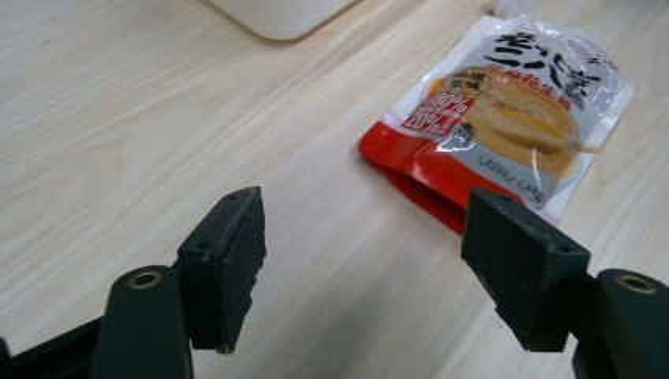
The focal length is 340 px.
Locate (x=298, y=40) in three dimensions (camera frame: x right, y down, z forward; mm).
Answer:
(-22, -91, 207)

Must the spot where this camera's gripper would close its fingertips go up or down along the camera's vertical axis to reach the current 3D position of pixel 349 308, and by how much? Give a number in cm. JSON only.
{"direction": "down", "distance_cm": 4.0}

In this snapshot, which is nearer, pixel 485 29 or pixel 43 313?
pixel 43 313

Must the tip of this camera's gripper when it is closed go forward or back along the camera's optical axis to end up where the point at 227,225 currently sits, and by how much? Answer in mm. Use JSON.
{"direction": "back", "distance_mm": 36}

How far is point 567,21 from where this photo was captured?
0.229m

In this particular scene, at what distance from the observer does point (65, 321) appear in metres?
0.129

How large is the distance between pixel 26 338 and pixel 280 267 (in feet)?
0.314

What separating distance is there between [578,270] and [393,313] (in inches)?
3.16

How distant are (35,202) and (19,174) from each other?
0.73 inches

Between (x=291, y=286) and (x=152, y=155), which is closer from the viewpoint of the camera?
(x=291, y=286)

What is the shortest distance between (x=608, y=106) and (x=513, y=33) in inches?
2.57

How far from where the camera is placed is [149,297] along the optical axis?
0.061m

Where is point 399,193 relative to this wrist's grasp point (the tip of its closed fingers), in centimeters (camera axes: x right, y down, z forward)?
(2.1, -0.6, 4.8)

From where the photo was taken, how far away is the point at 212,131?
0.173 metres

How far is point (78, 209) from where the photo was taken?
150 mm

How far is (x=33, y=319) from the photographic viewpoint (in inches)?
5.09

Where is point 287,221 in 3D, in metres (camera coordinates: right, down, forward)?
(-0.021, 0.014, 0.153)

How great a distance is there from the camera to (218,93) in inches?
7.27

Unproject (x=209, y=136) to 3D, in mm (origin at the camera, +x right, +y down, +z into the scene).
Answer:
(-63, -27, 172)

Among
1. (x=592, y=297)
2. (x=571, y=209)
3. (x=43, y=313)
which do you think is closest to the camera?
(x=592, y=297)

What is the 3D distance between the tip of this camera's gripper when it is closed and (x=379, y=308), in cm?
4.7

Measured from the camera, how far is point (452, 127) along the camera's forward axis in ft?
0.520

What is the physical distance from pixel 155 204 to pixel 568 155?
0.194 metres

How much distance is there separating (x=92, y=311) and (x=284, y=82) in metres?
0.139

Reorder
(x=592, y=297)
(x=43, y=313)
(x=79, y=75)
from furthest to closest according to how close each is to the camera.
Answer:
(x=79, y=75), (x=43, y=313), (x=592, y=297)

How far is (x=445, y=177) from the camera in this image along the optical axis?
148 millimetres
